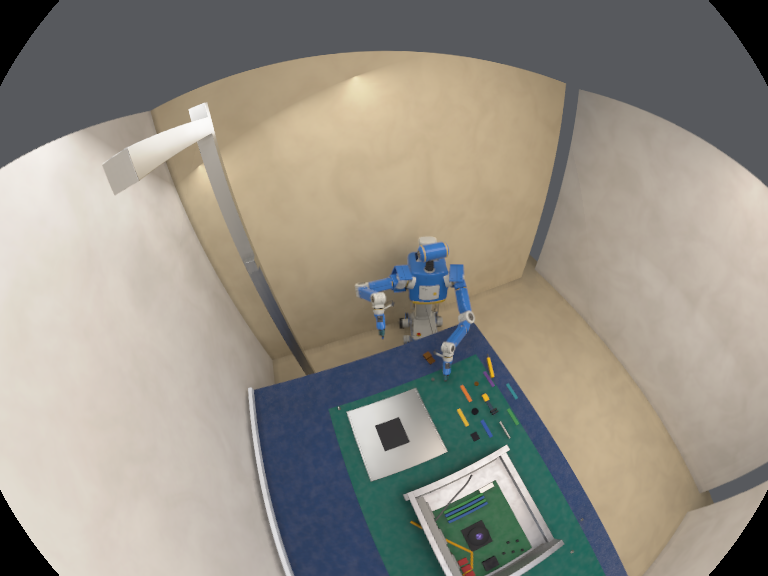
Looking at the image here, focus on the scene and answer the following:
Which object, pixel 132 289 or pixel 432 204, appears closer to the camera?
pixel 132 289

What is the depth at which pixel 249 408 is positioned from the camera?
160.1cm

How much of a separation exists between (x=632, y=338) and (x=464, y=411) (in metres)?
2.39

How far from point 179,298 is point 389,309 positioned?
202.7cm

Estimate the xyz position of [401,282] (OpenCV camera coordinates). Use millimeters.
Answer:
(128, -40, 1911)

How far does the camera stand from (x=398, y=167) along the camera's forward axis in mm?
1766

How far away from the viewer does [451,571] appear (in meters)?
0.69

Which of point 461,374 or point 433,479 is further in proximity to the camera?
point 461,374

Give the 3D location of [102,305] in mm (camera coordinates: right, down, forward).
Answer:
(-993, 62, 534)

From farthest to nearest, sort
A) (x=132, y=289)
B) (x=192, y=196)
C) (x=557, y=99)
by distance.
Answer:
(x=557, y=99) > (x=192, y=196) > (x=132, y=289)

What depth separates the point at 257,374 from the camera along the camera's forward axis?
2.04 metres

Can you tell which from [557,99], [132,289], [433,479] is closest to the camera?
[132,289]

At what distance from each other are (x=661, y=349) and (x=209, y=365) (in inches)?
157.68

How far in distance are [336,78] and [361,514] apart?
2527 mm

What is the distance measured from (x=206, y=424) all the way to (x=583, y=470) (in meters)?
2.96

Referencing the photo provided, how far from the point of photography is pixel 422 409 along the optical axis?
151.3cm

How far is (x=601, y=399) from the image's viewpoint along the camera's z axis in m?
1.94

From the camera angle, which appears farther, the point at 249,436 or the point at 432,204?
the point at 432,204

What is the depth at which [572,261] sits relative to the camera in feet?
8.93

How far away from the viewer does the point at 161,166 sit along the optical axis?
105.2 centimetres

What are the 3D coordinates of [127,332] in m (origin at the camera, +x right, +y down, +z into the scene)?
(-0.986, 0.171, 0.649)

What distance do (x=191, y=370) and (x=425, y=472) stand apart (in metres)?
1.40

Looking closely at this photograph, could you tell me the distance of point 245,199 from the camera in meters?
1.51
